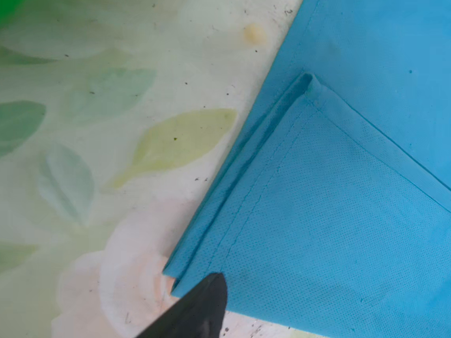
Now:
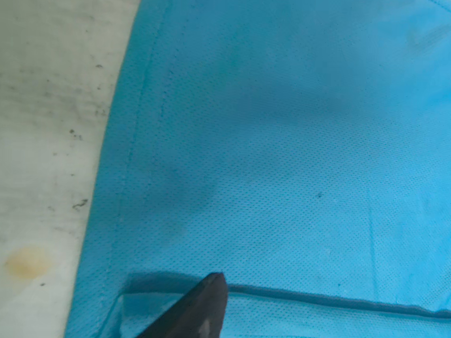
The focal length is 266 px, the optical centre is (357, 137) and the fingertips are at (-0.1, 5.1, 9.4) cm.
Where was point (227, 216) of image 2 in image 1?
[358, 58]
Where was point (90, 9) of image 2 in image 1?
out of view
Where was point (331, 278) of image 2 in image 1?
[406, 136]
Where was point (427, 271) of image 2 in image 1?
out of view
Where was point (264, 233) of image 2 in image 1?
[375, 81]
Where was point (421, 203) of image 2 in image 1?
out of view
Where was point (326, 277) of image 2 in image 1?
[403, 133]
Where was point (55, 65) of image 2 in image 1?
out of view
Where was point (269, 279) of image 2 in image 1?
[371, 115]
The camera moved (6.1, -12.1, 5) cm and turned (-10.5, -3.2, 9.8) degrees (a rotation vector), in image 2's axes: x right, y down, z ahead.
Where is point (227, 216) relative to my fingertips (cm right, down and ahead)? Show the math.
Same point in image 1: (358, 58)
Lens distortion: small
With the camera's turn undone = (358, 58) rotated by (10.5, 3.2, -9.8) degrees = (355, 1)
Shift in y = 1 - 216 = -215 px
Pixels from centre = 1 - 137 = -136 px
Depth = (focal length * move down - pixels from centre * move ahead) / shift = (266 * (-12.1) - (-136) * 5) / (-215) = (-3218.6 - (-680)) / (-215) = -2538.6 / (-215) = 11.8 cm
Right of the camera ~ -5.8 cm
Down from the camera ~ 3.3 cm
Offset = (right, down, depth) - fingertips = (-5.8, 3.3, 11.8) - (-0.1, 5.1, 9.4) = (-5.7, -1.8, 2.4) cm
Would the fingertips close on that exact spot? no
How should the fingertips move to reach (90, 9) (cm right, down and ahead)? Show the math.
Same point in image 1: out of view, so can't triangulate
Depth ~ 10.0 cm
Right of the camera ~ -10.1 cm
Down from the camera ~ -4.5 cm
Offset = (right, down, depth) - fingertips = (-10.1, -4.5, 10.0) - (-0.1, 5.1, 9.4) = (-10.0, -9.6, 0.6) cm
Would the fingertips close on that exact spot? no
